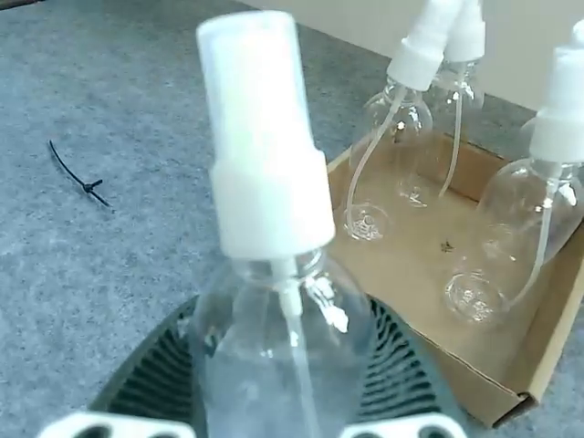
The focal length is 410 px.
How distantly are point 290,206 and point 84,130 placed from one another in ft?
1.090

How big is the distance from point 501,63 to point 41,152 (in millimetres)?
422

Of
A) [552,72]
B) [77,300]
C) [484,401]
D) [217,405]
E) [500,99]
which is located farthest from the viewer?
[500,99]

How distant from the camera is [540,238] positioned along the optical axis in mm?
189

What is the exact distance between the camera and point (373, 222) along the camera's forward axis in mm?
286

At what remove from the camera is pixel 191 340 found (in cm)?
9.9

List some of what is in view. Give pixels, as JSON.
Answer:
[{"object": "cable tie", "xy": [88, 188]}, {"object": "clear bottle", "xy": [274, 346]}]

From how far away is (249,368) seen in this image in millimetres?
94

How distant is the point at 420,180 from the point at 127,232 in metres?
0.211

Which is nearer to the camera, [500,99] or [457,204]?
[457,204]

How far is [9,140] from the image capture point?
0.333 m

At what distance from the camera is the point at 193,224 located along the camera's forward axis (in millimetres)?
278

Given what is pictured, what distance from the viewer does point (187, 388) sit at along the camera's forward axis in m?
0.089

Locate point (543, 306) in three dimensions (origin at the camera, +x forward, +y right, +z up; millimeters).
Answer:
(234, 136, -49)

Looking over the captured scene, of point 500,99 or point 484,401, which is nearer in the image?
point 484,401

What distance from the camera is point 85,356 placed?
212 millimetres

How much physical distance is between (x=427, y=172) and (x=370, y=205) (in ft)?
0.161

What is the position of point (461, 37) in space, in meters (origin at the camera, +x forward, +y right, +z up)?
(0.218, 0.084, 0.096)
